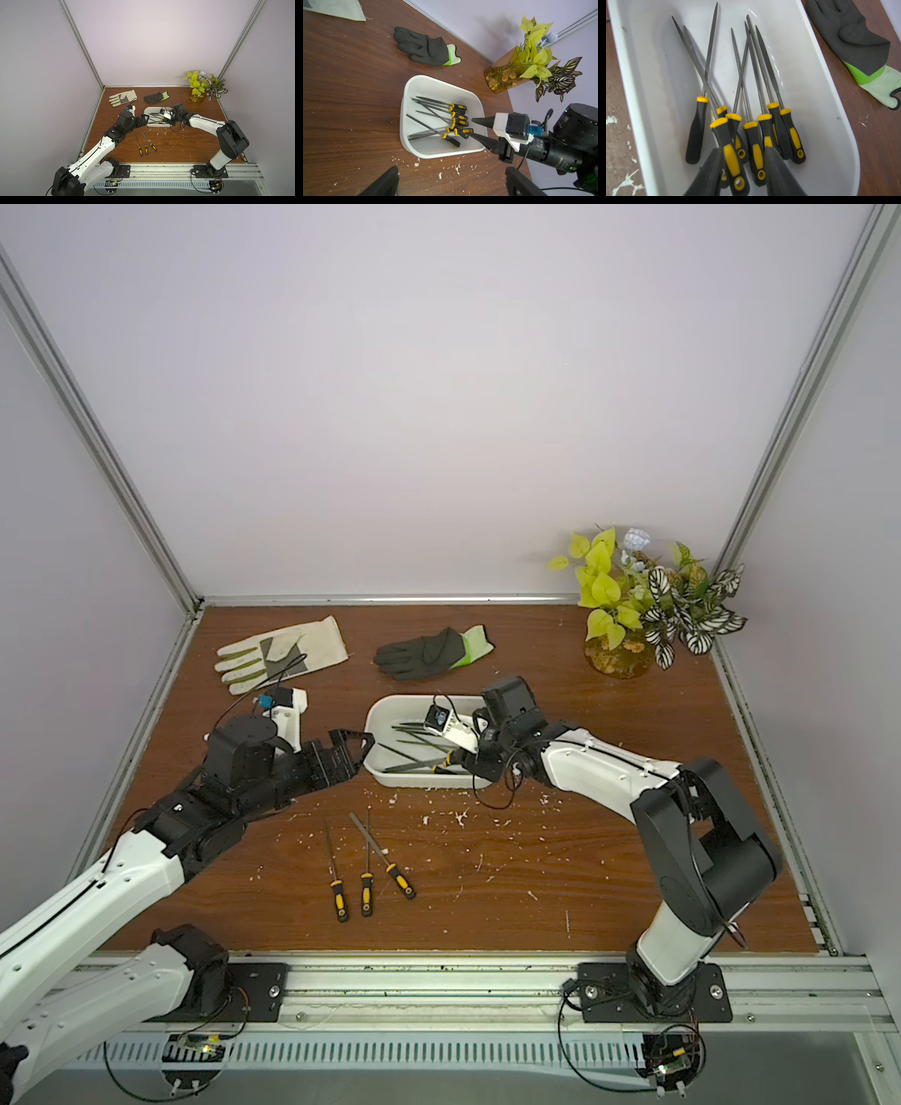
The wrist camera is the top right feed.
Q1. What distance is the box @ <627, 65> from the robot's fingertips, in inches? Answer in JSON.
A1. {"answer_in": 3.7}

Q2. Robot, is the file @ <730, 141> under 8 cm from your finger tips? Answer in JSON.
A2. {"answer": true}

